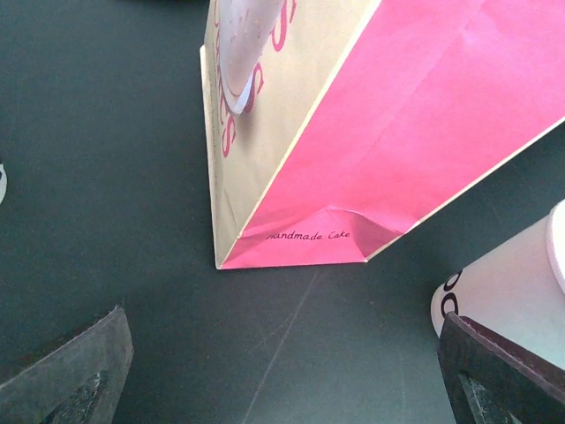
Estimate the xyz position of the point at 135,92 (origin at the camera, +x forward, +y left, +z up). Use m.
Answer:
(0.267, 0.115, 0.095)

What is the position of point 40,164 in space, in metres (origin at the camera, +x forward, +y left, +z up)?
(0.220, 0.156, 0.032)

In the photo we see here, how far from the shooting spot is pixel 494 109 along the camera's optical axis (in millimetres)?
129

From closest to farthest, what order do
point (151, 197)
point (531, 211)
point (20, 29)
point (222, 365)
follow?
point (222, 365) → point (151, 197) → point (20, 29) → point (531, 211)

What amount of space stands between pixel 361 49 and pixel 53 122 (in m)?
0.232

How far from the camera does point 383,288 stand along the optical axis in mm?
247

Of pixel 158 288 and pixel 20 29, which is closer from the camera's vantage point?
pixel 158 288

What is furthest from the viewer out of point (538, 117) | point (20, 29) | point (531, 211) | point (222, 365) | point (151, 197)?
point (531, 211)

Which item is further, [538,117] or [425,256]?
[425,256]

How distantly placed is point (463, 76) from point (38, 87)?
274 mm

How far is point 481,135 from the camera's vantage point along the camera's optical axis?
14.0 cm

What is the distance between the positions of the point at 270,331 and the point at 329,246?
0.215 ft

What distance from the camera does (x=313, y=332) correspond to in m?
0.219

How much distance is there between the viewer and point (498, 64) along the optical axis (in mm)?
112

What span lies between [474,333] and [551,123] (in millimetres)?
97

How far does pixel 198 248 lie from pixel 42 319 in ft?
0.295

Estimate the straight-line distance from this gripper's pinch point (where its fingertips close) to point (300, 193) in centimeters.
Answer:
7.9

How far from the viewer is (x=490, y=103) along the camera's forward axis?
12.6cm

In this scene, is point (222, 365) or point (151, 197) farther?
point (151, 197)

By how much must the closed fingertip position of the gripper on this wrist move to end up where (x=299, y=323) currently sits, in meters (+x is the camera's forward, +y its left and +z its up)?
(0.123, -0.009, -0.036)

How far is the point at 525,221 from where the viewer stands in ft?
1.061

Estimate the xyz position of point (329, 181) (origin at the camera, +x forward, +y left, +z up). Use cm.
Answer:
(16.4, -2.2, 1.5)

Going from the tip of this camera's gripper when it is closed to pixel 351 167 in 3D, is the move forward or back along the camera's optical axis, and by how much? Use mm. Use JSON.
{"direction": "forward", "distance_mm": 65}

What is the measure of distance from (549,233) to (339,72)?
0.453 feet

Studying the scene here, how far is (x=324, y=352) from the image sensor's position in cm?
21.4

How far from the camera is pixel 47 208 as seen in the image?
208 millimetres

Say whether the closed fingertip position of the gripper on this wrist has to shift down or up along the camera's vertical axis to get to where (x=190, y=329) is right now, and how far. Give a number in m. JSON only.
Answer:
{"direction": "down", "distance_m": 0.033}
